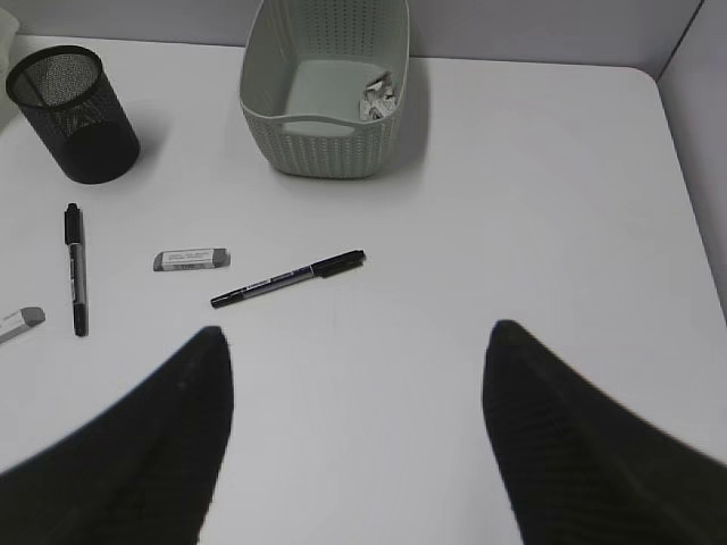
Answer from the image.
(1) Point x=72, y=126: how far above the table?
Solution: 3 in
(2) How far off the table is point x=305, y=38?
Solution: 1 in
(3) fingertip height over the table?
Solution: 12 in
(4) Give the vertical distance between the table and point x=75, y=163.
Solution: 1 in
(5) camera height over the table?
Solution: 17 in
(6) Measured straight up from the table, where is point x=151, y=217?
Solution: 0 in
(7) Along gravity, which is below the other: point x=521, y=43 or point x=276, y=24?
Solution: Point x=521, y=43
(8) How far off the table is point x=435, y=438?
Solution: 0 in
